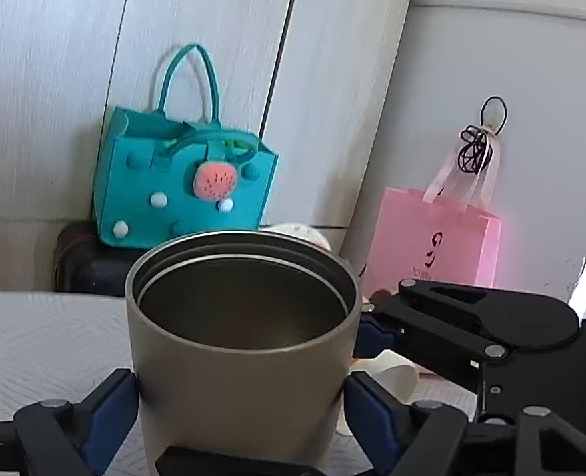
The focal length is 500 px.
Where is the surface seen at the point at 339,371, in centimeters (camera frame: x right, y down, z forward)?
(1.4, 3.7, 13.8)

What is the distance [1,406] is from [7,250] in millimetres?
752

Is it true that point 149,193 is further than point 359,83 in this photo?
No

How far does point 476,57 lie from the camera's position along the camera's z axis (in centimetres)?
103.9

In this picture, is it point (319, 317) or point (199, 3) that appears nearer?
point (319, 317)

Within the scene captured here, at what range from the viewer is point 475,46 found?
1038 mm

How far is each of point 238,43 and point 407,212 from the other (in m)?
0.507

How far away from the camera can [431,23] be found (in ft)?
3.783

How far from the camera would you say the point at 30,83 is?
75.7 centimetres

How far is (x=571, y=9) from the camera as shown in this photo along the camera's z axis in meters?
0.813

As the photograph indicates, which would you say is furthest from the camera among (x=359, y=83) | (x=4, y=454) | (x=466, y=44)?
(x=359, y=83)

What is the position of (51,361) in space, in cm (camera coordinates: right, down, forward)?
(-13.9, 7.1, 25.7)

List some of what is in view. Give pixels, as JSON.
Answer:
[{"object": "upright tan cup", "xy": [241, 359]}]

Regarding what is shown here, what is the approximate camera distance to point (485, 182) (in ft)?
3.204

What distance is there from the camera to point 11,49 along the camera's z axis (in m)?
0.714

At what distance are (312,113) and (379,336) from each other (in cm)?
99.8

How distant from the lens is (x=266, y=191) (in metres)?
0.884

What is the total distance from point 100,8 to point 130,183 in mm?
339
